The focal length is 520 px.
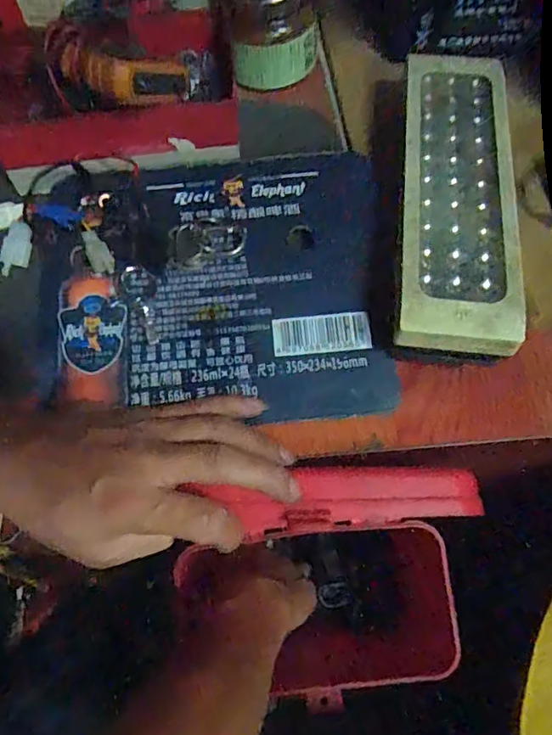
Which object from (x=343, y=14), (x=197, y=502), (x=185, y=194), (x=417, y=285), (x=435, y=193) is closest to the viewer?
(x=197, y=502)

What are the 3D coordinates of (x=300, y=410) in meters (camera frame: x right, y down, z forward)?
(0.015, 0.027, 0.326)

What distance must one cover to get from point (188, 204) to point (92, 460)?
19.2 cm

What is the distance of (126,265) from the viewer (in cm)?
35.1

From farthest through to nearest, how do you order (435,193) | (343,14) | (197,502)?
(343,14) > (435,193) > (197,502)

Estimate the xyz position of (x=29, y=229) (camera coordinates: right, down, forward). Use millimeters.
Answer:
(-170, -95, 362)

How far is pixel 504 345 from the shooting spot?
0.967 ft

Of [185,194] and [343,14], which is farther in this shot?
[343,14]

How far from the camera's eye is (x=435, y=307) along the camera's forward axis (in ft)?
0.977

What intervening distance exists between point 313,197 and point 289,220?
25 millimetres

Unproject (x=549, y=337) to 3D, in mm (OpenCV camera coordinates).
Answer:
(180, -20, 345)

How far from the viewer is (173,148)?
38.3cm

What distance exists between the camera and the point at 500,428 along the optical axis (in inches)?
12.99

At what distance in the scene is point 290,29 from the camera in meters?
0.415

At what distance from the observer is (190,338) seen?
342mm

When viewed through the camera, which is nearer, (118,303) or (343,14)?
(118,303)

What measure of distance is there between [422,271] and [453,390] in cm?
8.2

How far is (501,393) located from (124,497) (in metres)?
0.237

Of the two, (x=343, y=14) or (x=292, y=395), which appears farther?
(x=343, y=14)

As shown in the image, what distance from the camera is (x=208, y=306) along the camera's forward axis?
1.138 feet

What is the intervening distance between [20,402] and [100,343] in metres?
0.060

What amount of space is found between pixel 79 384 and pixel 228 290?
4.45 inches

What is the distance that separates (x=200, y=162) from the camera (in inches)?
15.11
